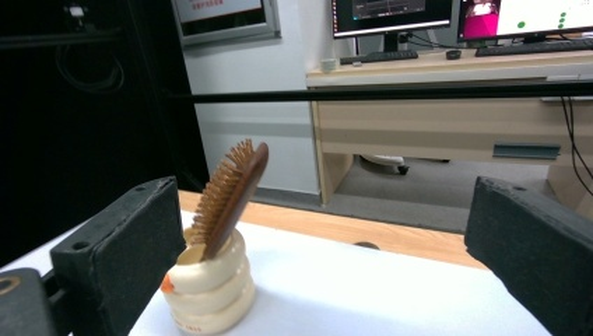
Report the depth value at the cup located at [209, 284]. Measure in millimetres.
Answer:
316 mm.
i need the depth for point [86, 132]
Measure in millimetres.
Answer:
1362 mm.
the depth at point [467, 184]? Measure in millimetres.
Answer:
1738 mm.
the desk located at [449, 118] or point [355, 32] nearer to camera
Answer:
The desk located at [449, 118].
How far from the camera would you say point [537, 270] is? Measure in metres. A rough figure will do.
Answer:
0.07 m.
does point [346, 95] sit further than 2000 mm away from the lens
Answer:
No.
